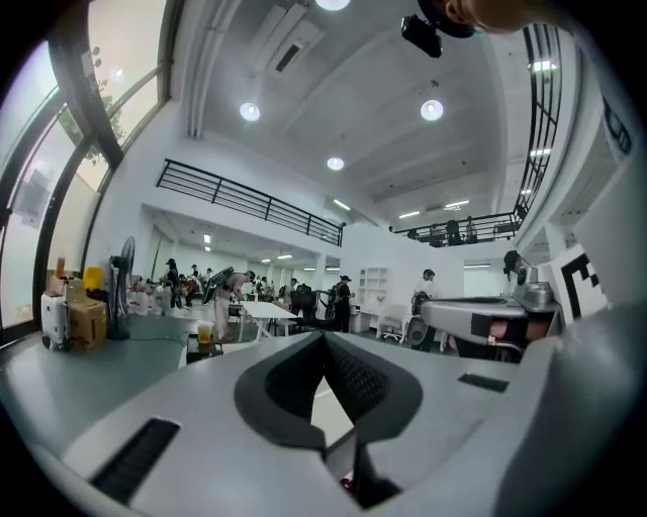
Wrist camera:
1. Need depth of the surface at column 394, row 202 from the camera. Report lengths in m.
7.39
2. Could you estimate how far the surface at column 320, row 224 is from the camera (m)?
5.59
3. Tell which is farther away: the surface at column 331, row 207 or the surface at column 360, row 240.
surface at column 331, row 207
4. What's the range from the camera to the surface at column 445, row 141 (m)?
3.54
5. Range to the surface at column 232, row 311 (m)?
3.55
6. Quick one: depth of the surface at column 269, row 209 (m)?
4.28
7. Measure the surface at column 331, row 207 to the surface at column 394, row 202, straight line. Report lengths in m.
3.40
